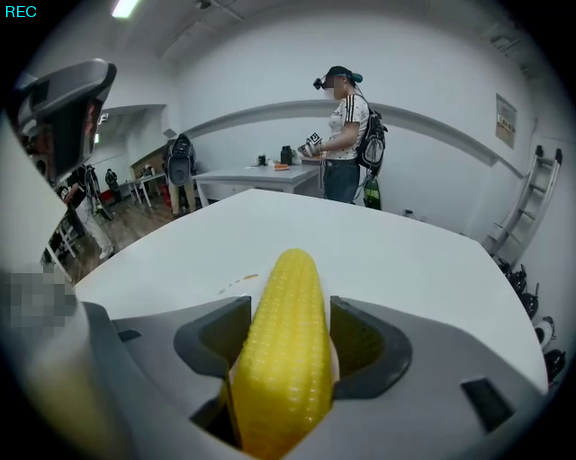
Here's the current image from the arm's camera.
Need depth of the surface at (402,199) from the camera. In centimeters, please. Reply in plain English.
The camera sees the surface at (402,199) at a depth of 133.6 cm.
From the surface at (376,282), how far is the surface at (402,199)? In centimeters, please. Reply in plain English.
The estimated distance from the surface at (402,199) to the surface at (376,282) is 177.9 cm.
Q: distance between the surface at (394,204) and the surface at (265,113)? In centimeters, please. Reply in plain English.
Straight-line distance, the surface at (394,204) to the surface at (265,113): 198.3 cm.
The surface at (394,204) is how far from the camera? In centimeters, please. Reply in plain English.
The camera's distance to the surface at (394,204) comes out to 140.8 cm.
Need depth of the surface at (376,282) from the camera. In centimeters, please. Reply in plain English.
Looking through the camera, the surface at (376,282) is about 15.6 cm away.
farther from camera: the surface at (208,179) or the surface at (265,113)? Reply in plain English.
Of the two, the surface at (208,179) and the surface at (265,113), the farther is the surface at (265,113).
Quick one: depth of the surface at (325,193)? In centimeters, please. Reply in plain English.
The surface at (325,193) sits 100.2 cm from the camera.
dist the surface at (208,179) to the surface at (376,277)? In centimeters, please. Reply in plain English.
In the real scene, the surface at (208,179) and the surface at (376,277) are separated by 127.8 cm, point to point.
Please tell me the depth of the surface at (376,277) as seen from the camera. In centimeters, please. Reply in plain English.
The scene depth at the surface at (376,277) is 16.3 cm.
